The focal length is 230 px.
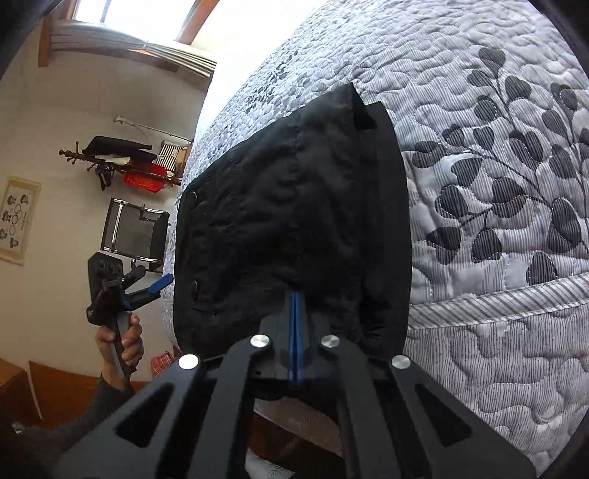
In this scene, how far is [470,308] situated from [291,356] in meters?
0.096

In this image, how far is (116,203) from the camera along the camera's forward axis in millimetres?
1385

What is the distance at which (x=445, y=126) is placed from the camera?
10.3cm

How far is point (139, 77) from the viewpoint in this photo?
1.435 m

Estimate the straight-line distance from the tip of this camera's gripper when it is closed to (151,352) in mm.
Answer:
2519

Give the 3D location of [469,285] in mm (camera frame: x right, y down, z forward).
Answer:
(93, 24, 93)

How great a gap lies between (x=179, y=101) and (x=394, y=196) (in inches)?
106.94

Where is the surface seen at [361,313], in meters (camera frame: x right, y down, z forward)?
(0.036, 0.040, 0.118)

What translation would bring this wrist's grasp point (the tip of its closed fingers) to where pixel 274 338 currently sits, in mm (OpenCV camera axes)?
(-10, 3, -44)

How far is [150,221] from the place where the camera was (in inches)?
70.62

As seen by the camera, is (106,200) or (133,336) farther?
(106,200)

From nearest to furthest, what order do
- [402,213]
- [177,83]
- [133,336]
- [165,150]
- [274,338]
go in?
[274,338]
[402,213]
[133,336]
[177,83]
[165,150]

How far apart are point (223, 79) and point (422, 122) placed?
1156mm

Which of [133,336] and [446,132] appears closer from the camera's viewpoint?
[446,132]

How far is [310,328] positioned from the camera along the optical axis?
0.092 m

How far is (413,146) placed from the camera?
0.121 metres

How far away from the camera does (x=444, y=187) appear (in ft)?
0.349

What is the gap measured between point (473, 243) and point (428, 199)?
38 millimetres

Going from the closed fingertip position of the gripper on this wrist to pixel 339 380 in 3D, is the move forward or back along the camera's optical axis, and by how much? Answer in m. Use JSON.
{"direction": "back", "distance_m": 0.071}

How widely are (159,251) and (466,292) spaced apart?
2090 mm

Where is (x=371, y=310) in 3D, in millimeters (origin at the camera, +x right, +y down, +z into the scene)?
(41, 38, 116)

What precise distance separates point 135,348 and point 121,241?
62.67 inches

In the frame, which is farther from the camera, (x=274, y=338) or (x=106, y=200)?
(x=106, y=200)

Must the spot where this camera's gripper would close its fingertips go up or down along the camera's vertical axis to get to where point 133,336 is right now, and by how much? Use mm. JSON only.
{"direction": "down", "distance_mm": 133}

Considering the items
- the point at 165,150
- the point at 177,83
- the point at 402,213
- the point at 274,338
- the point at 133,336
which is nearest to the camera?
the point at 274,338

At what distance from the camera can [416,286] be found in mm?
117

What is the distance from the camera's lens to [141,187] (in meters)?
1.904
